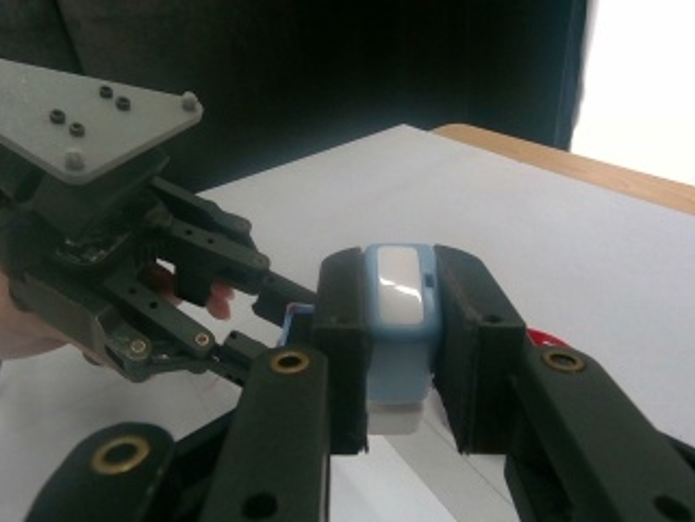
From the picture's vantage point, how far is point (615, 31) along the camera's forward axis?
1424 millimetres

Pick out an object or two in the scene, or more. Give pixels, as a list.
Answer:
- blue cap (296, 320)

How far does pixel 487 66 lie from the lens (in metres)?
1.349

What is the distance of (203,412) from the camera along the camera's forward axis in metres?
0.270

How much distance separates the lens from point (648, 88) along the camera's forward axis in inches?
56.75

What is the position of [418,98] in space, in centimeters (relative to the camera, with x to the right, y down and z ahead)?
(21.9, -50.1, 145.7)

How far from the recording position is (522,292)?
32.3 cm

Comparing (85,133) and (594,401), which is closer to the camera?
(594,401)

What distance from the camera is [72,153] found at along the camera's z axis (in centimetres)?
13.3

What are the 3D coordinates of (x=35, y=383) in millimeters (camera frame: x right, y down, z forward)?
(-201, 79, 306)

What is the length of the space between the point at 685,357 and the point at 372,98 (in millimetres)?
1264

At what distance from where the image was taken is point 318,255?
39.4 cm

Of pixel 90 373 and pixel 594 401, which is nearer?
pixel 594 401

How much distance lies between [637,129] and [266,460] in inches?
71.47

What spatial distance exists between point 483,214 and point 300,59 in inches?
38.91

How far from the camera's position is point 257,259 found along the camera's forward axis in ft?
0.682

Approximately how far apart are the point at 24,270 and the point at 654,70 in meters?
1.723
